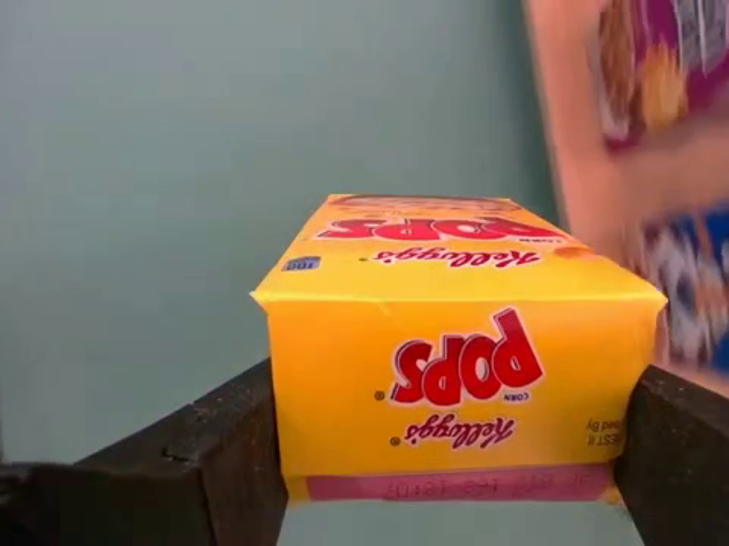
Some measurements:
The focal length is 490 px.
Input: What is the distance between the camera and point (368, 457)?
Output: About 8.3 cm
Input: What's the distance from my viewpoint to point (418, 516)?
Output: About 30.3 cm
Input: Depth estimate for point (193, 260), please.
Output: About 30.8 cm
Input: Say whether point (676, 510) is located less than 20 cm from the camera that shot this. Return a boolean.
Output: True
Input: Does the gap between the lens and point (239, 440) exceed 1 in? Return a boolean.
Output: True
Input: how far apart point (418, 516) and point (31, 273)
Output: About 27.8 cm
